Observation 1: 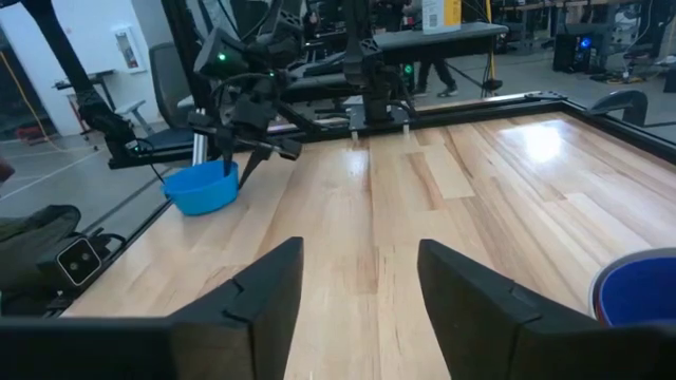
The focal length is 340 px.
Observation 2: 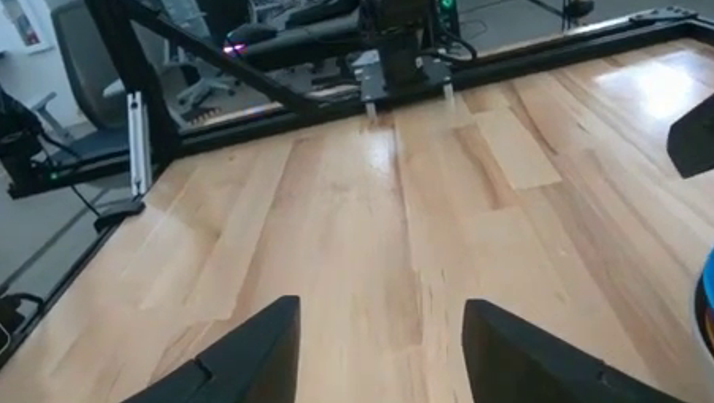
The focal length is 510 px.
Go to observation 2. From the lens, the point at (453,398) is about 28 centimeters away.
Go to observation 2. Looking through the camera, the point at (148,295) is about 45 centimeters away.
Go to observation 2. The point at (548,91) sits 64 centimeters from the camera.
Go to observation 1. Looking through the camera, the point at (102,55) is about 373 centimeters away.
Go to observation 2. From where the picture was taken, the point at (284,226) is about 50 centimeters away.
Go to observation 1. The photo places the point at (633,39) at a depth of 353 centimeters.
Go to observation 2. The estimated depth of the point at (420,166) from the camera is 54 centimeters.
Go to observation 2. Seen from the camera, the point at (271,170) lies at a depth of 63 centimeters.
